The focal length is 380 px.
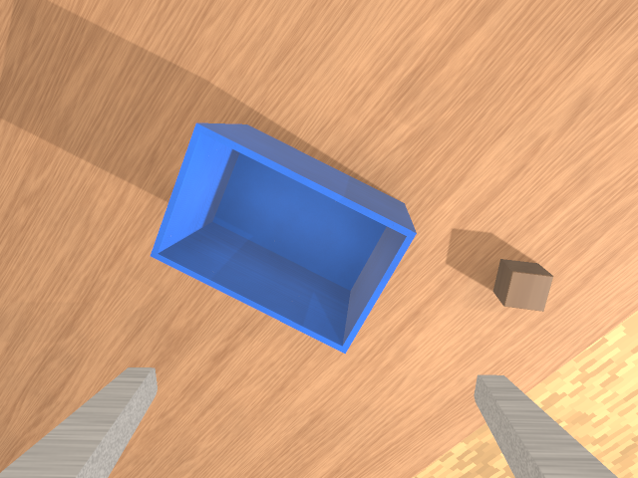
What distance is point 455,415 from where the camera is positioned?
315 mm

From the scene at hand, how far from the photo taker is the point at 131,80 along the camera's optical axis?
10.84 inches

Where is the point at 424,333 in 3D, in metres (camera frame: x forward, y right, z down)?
(0.299, 0.082, 0.074)

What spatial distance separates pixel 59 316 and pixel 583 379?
4.424 ft

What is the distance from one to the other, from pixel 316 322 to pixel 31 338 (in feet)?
0.97

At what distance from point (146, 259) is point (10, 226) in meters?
0.12

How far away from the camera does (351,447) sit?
1.112 feet

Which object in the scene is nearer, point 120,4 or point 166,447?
point 120,4

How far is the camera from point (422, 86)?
25.0 centimetres

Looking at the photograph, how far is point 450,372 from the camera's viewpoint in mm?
305

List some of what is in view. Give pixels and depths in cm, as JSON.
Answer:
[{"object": "bin", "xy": [282, 231], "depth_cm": 28.8}, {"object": "block", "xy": [522, 285], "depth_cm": 25.1}]

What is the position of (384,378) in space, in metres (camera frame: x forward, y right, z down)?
(0.315, 0.054, 0.116)

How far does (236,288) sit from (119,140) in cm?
16.0

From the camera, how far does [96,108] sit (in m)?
0.28

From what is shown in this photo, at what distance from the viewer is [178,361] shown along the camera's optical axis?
33.9 centimetres

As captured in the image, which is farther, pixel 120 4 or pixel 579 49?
pixel 120 4

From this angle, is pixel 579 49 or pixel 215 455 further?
pixel 215 455

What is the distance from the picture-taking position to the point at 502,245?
10.69 inches
